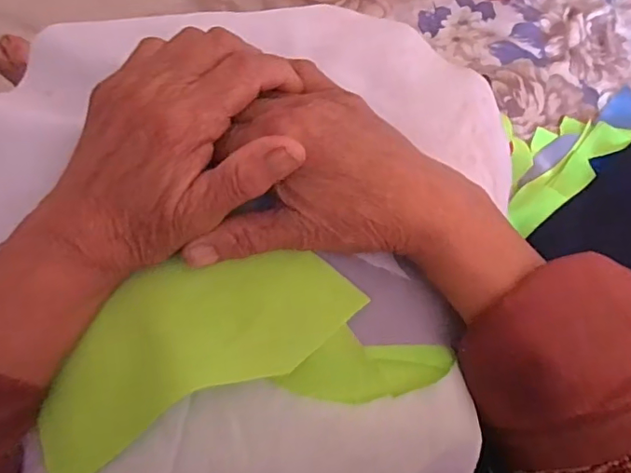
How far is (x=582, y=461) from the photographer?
0.230 metres

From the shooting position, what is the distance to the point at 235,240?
0.253 meters

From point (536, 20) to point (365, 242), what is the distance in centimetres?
60.3

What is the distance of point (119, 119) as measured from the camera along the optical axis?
0.796 feet

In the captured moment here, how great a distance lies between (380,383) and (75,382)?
0.139 meters

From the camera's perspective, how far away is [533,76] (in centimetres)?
65.2

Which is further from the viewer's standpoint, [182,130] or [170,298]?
[170,298]

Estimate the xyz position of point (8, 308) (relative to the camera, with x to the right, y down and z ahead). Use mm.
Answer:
(-128, 30, 243)

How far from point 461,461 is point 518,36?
0.609 m

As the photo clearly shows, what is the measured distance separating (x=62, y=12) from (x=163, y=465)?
0.715 m

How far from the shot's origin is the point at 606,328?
228 mm

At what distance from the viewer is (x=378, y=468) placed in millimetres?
248

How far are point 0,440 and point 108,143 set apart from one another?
0.451ft

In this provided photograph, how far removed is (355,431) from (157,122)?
0.533 ft

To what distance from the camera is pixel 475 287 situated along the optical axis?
0.761 feet

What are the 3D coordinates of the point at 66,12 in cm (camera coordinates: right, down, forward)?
(-33.5, -30.8, 76.9)

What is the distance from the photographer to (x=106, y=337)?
0.256 metres

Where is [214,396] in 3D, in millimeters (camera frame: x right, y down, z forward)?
(-44, 72, 248)

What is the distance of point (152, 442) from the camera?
9.69 inches
